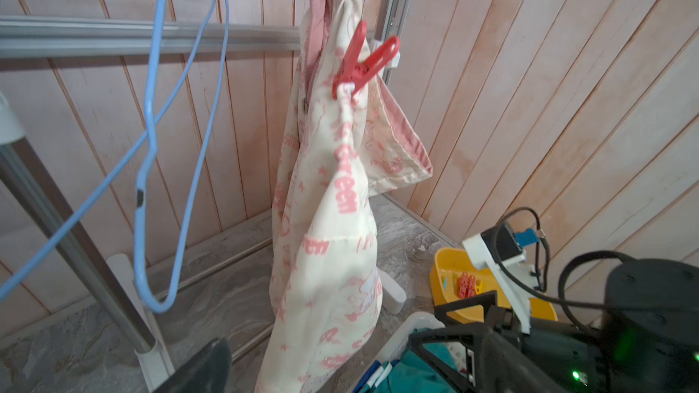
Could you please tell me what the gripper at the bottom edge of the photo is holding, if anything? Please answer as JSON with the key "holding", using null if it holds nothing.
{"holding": null}
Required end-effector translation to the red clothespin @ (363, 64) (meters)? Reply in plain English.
0.006 m right, 0.086 m up and 0.131 m forward in the hand's frame.
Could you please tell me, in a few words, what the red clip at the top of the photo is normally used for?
Pinning laundry up to dry
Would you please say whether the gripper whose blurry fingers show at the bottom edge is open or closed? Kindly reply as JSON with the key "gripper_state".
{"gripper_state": "open"}
